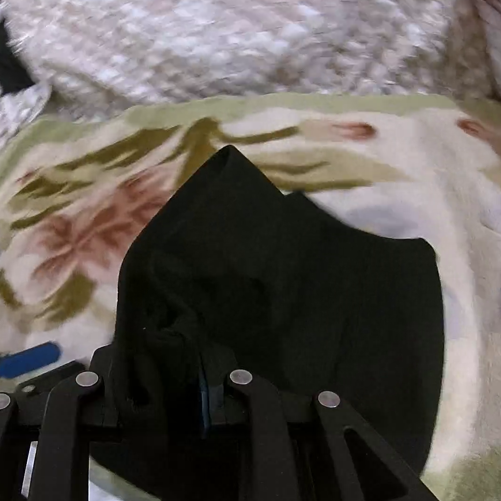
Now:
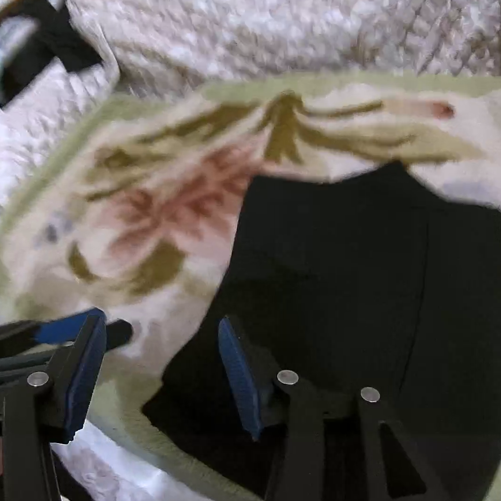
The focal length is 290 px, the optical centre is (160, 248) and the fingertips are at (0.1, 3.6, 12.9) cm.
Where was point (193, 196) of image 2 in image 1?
[105, 225]
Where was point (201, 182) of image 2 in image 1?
[112, 212]
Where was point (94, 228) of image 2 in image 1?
[20, 255]
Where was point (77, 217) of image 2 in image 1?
[4, 243]
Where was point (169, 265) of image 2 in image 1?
[81, 294]
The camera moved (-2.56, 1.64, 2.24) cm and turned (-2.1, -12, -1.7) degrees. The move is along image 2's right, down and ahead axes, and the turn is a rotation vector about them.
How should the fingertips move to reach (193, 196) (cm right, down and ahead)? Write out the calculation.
In image 1: (105, 225)
Lens distortion: small
With the camera's turn undone = (105, 225) rotated by (2.1, 12, 1.7) degrees = (167, 214)
Shift in x = 167 - 193 = -26 px
Pixels from centre = 167 - 160 = 7 px
Depth = (focal length * move right - pixels from centre * move ahead) / shift = (290 * (-2.56) - 7 * 2.24) / (-26) = (-742.4 - 15.68) / (-26) = -758.08 / (-26) = 29.2 cm
Right of the camera ≈ 3.4 cm
Down from the camera ≈ -5.4 cm
Offset = (right, down, depth) - fingertips = (3.4, -5.4, 29.2) - (0.1, 3.6, 12.9) = (3.3, -9.0, 16.3) cm
Between the fingers? no
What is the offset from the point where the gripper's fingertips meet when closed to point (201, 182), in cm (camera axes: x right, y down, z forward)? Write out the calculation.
In image 1: (112, 212)
Lens distortion: small
With the camera's turn undone = (112, 212) rotated by (2.1, 12, 1.7) degrees = (174, 201)
Shift in x = 174 - 201 = -27 px
Pixels from centre = 174 - 160 = 14 px
Depth = (focal length * move right - pixels from centre * move ahead) / shift = (290 * (-2.56) - 14 * 2.24) / (-27) = (-742.4 - 31.36) / (-27) = -773.76 / (-27) = 28.7 cm
Right of the camera ≈ 4.1 cm
Down from the camera ≈ -6.7 cm
Offset = (right, down, depth) - fingertips = (4.1, -6.7, 28.7) - (0.1, 3.6, 12.9) = (4.0, -10.3, 15.8) cm
Between the fingers? no
